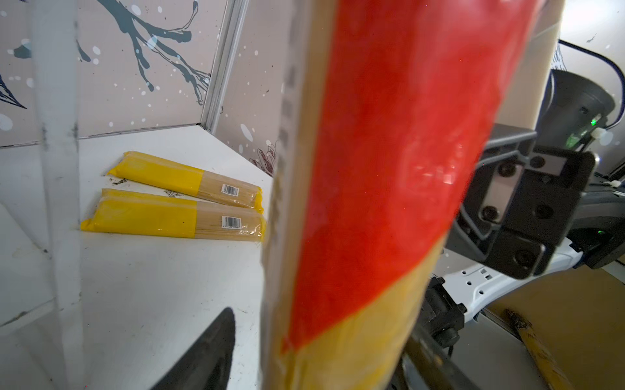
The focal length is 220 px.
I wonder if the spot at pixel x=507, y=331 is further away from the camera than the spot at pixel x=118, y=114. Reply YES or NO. YES
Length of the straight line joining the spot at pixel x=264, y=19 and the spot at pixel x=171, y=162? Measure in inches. 18.0 inches
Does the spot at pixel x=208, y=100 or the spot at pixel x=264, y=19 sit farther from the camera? the spot at pixel x=208, y=100
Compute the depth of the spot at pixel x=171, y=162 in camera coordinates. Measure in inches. 19.5 inches
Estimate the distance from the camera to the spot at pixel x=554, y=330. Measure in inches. 25.7 inches
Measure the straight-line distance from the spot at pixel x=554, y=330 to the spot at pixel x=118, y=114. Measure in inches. 52.2 inches
